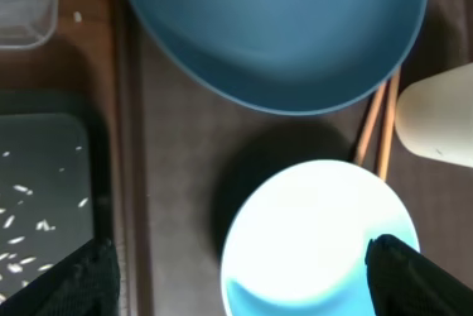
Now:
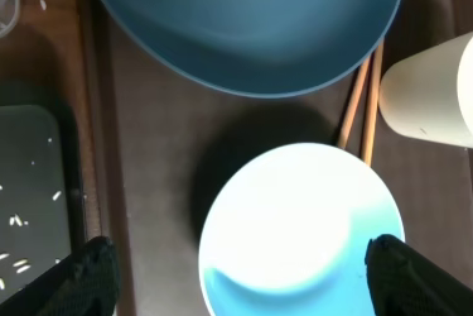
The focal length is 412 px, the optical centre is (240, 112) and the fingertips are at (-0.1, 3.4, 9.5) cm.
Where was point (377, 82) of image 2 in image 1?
[394, 103]
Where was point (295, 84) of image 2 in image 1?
[316, 102]
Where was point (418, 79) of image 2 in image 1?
[435, 101]
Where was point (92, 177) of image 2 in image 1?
[119, 186]
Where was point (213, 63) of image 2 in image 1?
[239, 79]
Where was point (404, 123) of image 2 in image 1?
[420, 143]
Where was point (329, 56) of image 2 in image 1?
[350, 76]
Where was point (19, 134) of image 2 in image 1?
[50, 141]
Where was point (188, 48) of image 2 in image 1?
[215, 64]
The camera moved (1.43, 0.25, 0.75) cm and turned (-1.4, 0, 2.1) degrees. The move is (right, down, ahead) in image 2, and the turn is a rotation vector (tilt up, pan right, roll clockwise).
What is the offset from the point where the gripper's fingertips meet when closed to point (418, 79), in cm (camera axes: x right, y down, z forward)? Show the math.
Match in image 1: (435, 101)
Lens distortion: small
With the camera's turn undone = (435, 101) rotated by (1.4, 0, -2.1) degrees = (435, 84)
Shift in x = 435 - 418 = 17 px
Pixels from centre = 435 - 240 = 195 px
Depth = (focal length · move right - pixels from centre · move ahead) / shift = (412 · 1.43 - 195 · 0.75) / 17 = (589.16 - 146.25) / 17 = 442.91 / 17 = 26.1 cm
Right of the camera = (x - centre x) · depth / focal length = (418 - 240) · 26.1 / 412 = 11.3 cm
Down from the camera = (y - centre y) · depth / focal length = (79 - 112) · 26.1 / 412 = -2.1 cm
From the fingertips = (right, down, depth) - fingertips = (11.3, -2.1, 26.1) - (-0.1, 3.4, 9.5) = (11.4, -5.5, 16.6) cm
Would closing now pinch that exact spot? no
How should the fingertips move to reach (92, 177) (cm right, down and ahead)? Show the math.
Match in image 1: (119, 186)
Lens distortion: small
With the camera's turn undone = (119, 186) rotated by (1.4, 0, -2.1) degrees = (122, 180)
Shift in x = 122 - 92 = 30 px
Pixels from centre = 122 - 240 = -118 px
Depth = (focal length · move right - pixels from centre · move ahead) / shift = (412 · 1.43 - (-118) · 0.75) / 30 = (589.16 - (-88.5)) / 30 = 677.66 / 30 = 22.6 cm
Right of the camera = (x - centre x) · depth / focal length = (92 - 240) · 22.6 / 412 = -8.1 cm
Down from the camera = (y - centre y) · depth / focal length = (177 - 112) · 22.6 / 412 = 3.6 cm
From the fingertips = (right, down, depth) - fingertips = (-8.1, 3.6, 22.6) - (-0.1, 3.4, 9.5) = (-8.0, 0.2, 13.1) cm
Would closing now pinch that exact spot? no
